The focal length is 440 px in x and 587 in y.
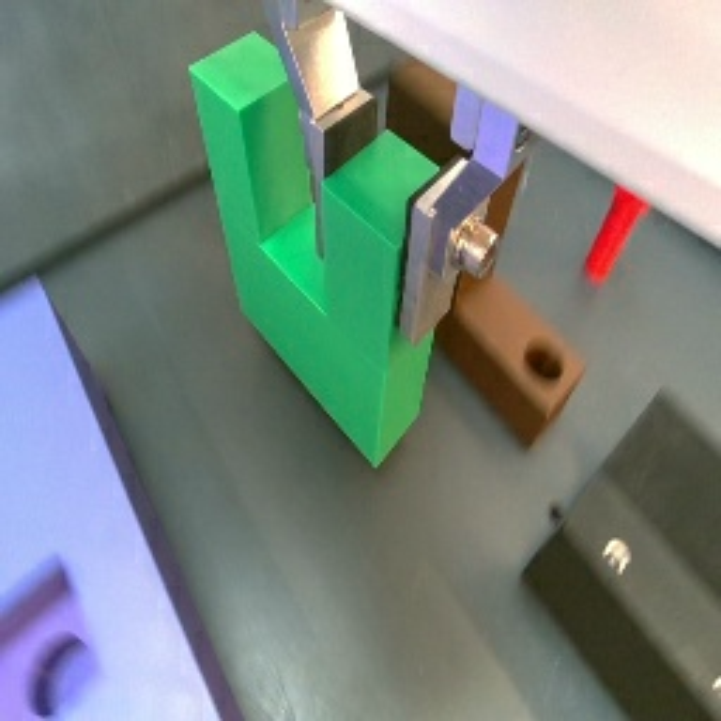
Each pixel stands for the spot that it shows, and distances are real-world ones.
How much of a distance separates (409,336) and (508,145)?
0.181 ft

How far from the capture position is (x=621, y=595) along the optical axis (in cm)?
14.7

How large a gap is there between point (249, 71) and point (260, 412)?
121mm

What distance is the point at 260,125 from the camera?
166 mm

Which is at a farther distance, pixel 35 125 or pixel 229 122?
pixel 35 125

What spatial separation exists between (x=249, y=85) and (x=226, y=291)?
0.388ft

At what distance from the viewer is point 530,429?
214mm

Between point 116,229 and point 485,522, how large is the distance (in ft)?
0.861

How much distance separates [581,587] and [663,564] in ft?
0.200

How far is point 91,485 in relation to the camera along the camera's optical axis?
154 mm

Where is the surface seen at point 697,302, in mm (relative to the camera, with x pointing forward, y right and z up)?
(273, 215, 29)

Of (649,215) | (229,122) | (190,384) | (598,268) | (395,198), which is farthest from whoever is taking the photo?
(649,215)

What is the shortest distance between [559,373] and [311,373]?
121 mm

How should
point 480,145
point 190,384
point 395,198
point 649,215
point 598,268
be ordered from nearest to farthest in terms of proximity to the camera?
point 480,145, point 395,198, point 190,384, point 598,268, point 649,215

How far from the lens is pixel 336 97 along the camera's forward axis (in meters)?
0.138

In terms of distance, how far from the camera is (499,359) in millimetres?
213

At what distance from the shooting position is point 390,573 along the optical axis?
0.644 feet

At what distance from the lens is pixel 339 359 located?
18.4cm

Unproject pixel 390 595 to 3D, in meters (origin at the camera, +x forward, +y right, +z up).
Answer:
(0.192, 0.017, -0.076)

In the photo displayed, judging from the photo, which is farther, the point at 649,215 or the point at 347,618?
the point at 649,215

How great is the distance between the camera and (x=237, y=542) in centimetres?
20.0

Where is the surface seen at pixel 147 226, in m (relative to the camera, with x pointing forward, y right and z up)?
(0.290, -0.135, 0.068)

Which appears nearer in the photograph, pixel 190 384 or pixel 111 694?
pixel 111 694
